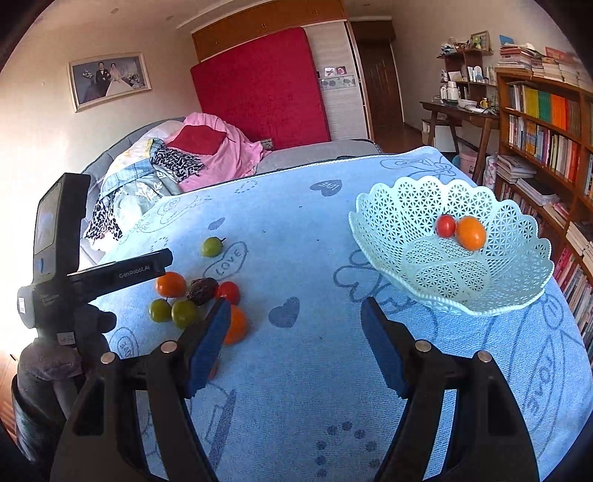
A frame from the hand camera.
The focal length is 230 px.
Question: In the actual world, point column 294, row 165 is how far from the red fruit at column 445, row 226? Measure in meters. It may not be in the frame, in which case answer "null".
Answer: About 1.58m.

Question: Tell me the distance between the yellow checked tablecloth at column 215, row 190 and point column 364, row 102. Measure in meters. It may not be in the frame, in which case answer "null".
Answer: null

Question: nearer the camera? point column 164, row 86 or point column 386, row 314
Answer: Point column 386, row 314.

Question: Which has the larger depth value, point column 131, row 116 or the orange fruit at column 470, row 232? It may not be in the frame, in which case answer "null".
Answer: Point column 131, row 116.

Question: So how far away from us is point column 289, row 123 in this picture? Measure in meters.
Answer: About 2.74m.

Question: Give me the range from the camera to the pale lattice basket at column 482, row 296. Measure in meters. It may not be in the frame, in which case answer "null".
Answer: About 0.15m.

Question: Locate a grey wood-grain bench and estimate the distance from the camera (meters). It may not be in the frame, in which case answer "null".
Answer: null

